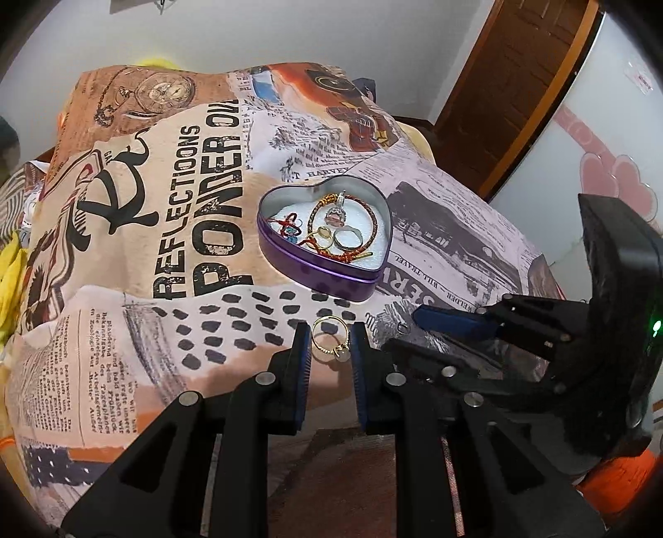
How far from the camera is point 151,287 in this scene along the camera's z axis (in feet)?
0.445

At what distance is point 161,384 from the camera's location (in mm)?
95

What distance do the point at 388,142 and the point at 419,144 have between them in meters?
0.157

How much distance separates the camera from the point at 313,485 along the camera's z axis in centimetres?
8.6

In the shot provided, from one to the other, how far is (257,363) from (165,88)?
20.92 inches

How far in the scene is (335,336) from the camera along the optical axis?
0.517 feet

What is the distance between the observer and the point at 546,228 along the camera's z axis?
2.759 feet

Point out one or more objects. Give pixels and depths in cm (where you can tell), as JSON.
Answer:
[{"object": "printed cloth", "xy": [199, 257], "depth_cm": 16.1}, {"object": "gold ring", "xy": [330, 340]}, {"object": "purple heart-shaped tin", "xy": [332, 278], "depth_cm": 16.3}, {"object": "wooden door", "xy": [518, 83]}]

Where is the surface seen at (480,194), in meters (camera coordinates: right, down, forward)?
(0.759, -0.369, 1.109)

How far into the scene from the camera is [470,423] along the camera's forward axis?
0.055m

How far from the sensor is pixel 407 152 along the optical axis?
34.6cm

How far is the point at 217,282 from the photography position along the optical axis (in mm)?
157

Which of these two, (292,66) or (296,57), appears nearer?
(292,66)

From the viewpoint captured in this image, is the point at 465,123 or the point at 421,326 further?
the point at 465,123

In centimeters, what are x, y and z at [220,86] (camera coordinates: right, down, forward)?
(-26.7, -43.2, 45.4)

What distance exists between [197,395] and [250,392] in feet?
0.060

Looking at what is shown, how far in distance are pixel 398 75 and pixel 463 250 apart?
1.790 m

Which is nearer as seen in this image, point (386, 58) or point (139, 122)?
point (139, 122)
